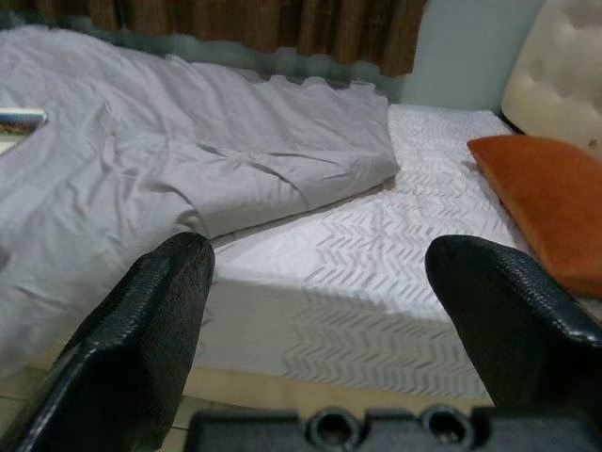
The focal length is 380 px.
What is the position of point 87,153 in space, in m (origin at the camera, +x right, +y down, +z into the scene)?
(-0.395, -0.127, 0.696)

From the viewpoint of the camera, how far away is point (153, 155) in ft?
2.040

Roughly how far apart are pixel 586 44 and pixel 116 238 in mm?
1094

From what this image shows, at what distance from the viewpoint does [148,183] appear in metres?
0.550

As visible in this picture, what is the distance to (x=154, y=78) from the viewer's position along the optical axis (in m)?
1.070

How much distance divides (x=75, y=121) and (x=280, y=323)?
2.063 ft

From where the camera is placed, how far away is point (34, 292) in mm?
476

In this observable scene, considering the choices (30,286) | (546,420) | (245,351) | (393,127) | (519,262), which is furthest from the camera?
(393,127)

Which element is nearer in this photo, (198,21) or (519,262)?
(519,262)

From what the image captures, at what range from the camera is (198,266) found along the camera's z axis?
0.291ft

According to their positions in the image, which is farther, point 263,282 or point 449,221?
point 449,221

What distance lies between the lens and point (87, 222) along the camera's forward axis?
1.652ft

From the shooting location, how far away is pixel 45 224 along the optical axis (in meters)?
0.508

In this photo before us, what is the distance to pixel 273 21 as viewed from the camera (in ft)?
3.561

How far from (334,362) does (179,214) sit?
32.3 centimetres

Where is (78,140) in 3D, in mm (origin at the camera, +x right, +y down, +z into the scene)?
(-435, -160, 737)

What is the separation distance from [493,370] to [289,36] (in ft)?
4.099

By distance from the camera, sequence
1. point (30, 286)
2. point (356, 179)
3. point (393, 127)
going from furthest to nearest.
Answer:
point (393, 127) → point (356, 179) → point (30, 286)

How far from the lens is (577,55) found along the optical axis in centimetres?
92.0

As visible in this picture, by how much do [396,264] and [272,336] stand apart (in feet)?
0.717

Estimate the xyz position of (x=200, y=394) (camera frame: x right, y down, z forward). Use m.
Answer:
(-0.185, 0.314, 0.696)

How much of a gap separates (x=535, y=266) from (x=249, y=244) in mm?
514

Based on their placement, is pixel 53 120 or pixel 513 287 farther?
pixel 53 120
